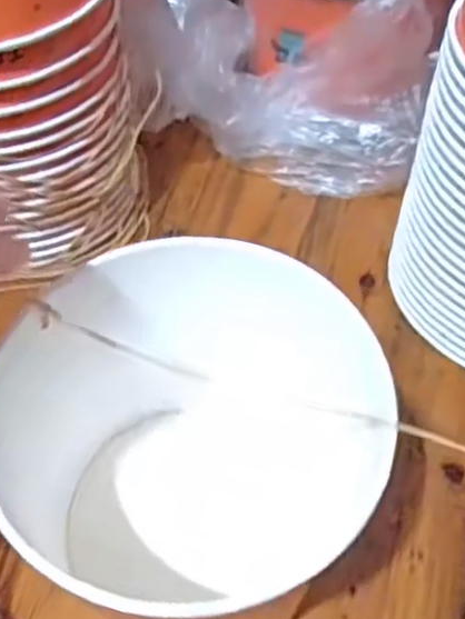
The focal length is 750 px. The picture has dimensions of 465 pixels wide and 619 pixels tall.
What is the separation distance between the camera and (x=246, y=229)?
547 millimetres

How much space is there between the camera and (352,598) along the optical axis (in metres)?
0.390

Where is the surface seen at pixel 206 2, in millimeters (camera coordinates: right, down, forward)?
(-18, -217, 513)

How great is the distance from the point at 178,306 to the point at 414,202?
19.4 centimetres

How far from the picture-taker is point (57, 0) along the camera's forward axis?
39.0 cm

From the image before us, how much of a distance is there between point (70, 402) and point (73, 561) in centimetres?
8.6

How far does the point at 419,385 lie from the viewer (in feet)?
1.533

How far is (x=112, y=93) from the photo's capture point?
1.548 ft

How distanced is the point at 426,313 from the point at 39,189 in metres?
0.258

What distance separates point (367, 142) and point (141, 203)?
16.7 cm

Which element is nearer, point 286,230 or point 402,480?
point 402,480

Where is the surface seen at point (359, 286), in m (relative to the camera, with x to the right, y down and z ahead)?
(0.084, -0.017, 0.514)

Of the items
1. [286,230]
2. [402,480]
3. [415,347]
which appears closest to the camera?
[402,480]

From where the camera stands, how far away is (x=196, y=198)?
22.19 inches

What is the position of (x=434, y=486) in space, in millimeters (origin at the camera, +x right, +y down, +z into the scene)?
(108, 94, 427)

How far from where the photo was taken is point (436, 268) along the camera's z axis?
0.474 metres

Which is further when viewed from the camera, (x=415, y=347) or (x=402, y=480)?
(x=415, y=347)

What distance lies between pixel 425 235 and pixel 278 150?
14.0 cm

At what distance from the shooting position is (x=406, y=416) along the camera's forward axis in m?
0.449

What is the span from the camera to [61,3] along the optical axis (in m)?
0.394

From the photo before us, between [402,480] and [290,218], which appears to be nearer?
[402,480]

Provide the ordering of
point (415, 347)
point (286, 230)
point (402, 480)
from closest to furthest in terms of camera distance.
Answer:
point (402, 480) → point (415, 347) → point (286, 230)

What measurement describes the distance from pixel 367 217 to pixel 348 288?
0.220ft
